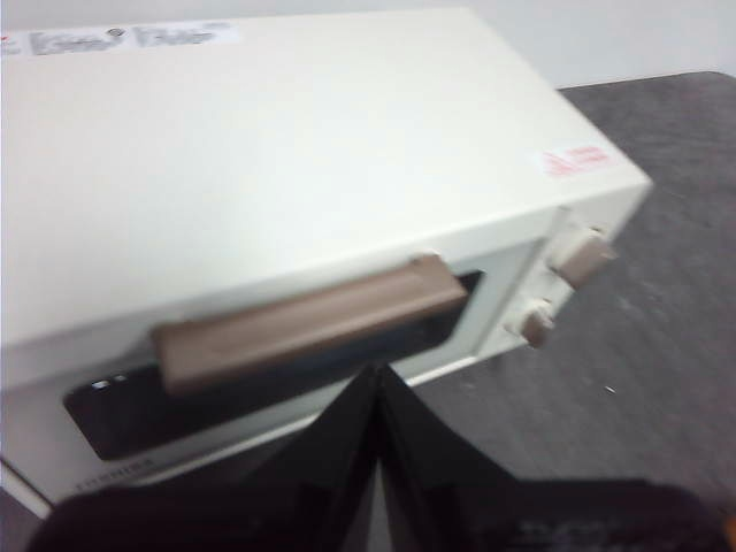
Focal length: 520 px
Query: The gripper tips — how far from the beige handle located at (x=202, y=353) in cm? Roughly is fine.
Result: about 11 centimeters
